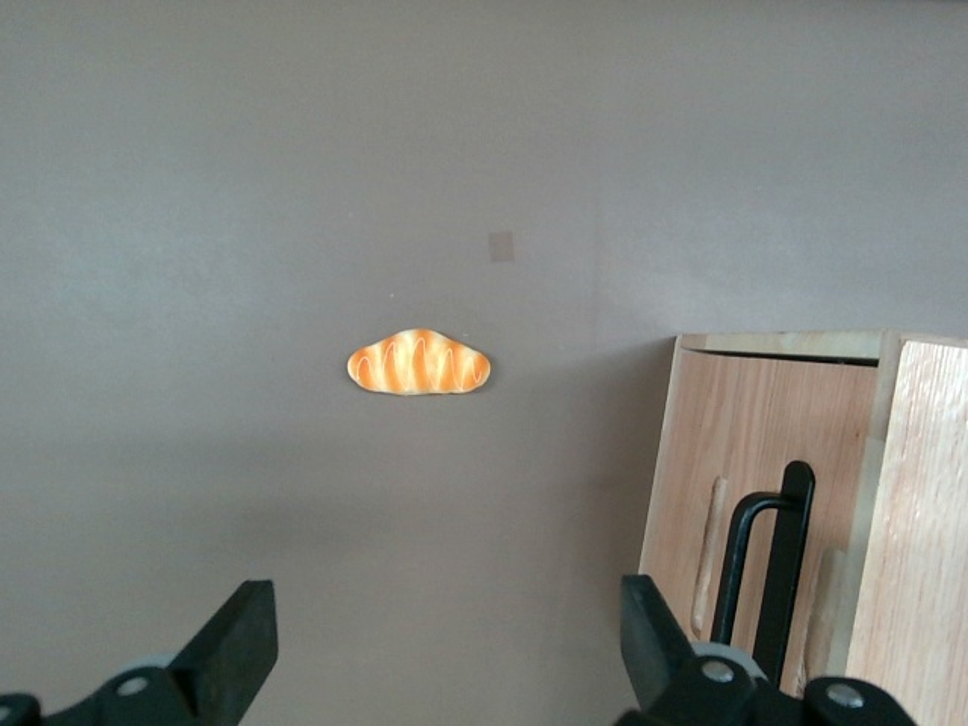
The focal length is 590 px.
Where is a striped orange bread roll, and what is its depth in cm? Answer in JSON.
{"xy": [415, 362], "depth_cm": 54.7}
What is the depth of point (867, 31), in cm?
56.8
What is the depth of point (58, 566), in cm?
59.4
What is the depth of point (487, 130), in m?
0.573
